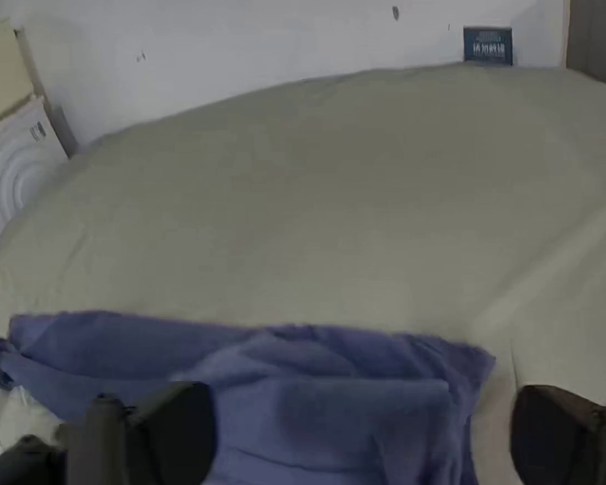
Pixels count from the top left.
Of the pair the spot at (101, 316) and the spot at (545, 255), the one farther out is the spot at (101, 316).
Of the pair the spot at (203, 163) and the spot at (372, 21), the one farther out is the spot at (372, 21).
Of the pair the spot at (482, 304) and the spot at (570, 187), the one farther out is the spot at (570, 187).
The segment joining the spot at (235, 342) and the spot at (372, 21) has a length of 1.013 metres.
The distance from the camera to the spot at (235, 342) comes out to 0.269 metres.
